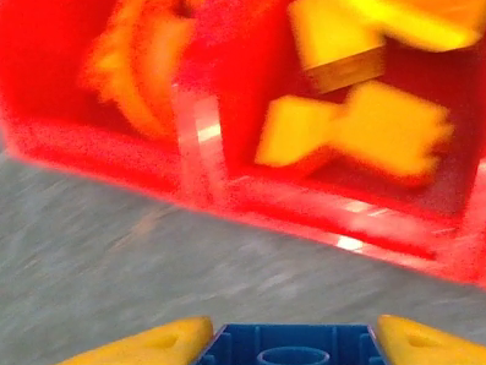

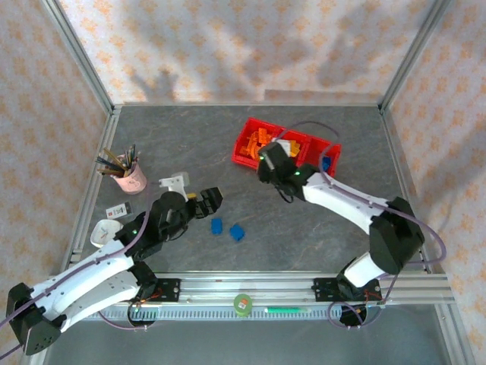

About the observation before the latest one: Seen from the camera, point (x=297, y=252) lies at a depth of 23.8 cm.
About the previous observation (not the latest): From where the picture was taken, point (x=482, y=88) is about 20.2 cm away.
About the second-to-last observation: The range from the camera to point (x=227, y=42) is 18.6 cm.
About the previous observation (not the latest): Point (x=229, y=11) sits 18.8 cm from the camera.
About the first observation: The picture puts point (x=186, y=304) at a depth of 25.1 cm.
